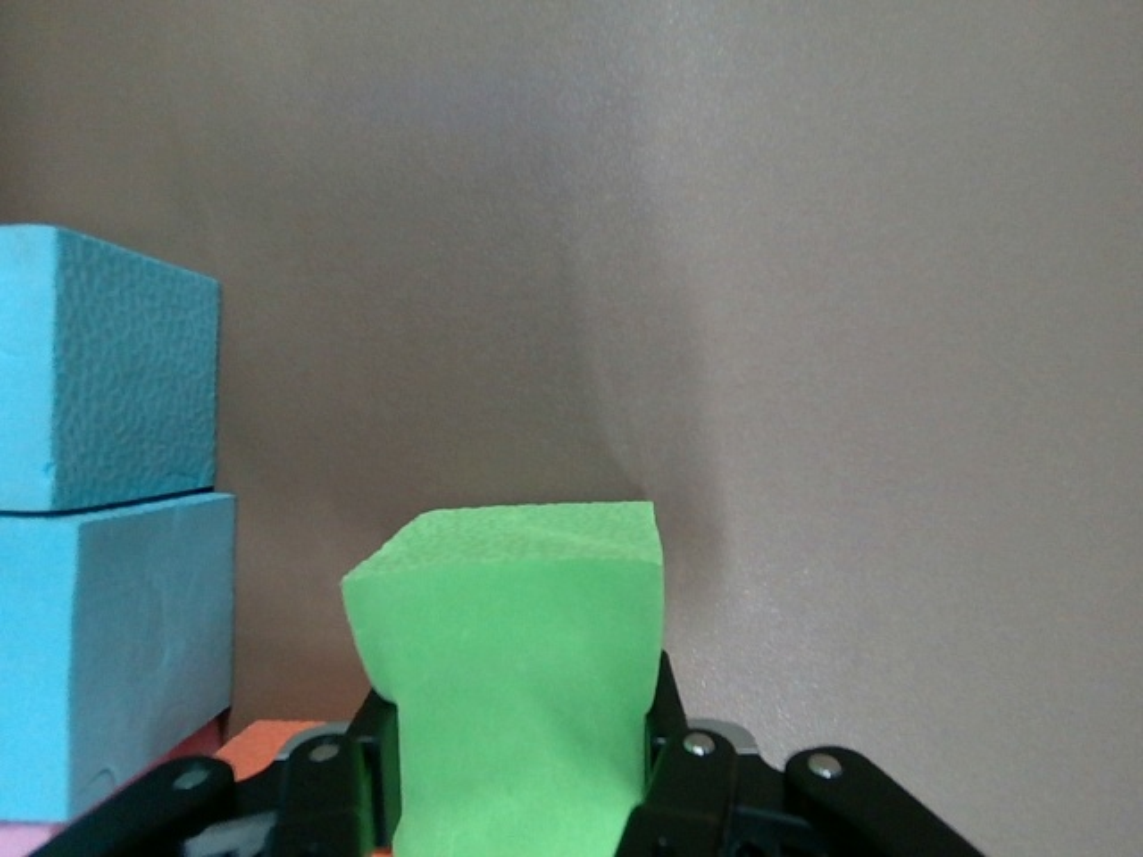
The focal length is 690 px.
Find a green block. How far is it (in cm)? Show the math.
Location: (506, 624)
Edges: (370, 679), (656, 679)
Span in the image = 656 - 370 = 286 px
Physical span ≈ 5.4 cm
Distance = focal length * physical span / span in the image = 690 * 5.4 / 286 = 13.0 cm
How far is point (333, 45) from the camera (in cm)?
19.6
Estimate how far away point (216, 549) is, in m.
0.187
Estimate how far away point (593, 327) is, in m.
0.192
